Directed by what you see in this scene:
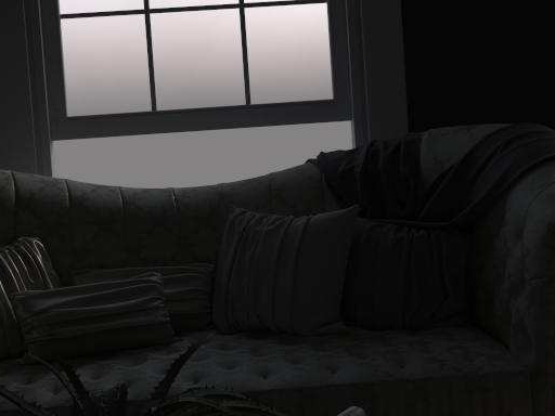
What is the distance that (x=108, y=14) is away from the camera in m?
4.29

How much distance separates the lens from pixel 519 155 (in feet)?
10.7

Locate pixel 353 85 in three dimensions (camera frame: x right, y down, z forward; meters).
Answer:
(0.34, -0.55, 4.31)

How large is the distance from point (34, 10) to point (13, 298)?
1.50m

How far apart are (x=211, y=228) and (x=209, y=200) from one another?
13 cm

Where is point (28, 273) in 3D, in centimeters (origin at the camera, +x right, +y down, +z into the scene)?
(-90, 24, 346)

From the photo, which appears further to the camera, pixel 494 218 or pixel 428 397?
pixel 494 218

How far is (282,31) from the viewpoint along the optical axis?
435cm

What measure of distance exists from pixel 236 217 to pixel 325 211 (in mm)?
367

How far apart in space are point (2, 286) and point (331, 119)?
1.72 meters

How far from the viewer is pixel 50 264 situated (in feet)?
11.7

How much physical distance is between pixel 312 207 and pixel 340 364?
911 millimetres

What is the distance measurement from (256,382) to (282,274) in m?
0.59

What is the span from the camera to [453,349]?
304cm

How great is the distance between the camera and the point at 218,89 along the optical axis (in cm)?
436

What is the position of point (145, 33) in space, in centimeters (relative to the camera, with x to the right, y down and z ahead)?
(-60, -79, 431)

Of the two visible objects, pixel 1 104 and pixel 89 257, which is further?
pixel 1 104

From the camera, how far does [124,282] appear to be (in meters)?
3.39

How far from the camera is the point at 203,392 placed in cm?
128

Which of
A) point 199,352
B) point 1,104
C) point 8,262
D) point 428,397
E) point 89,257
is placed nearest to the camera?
point 428,397

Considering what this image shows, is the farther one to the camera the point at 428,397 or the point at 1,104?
the point at 1,104

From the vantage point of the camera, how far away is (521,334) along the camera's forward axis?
298cm

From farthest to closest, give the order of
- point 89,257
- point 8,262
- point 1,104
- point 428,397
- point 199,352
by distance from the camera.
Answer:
point 1,104, point 89,257, point 8,262, point 199,352, point 428,397
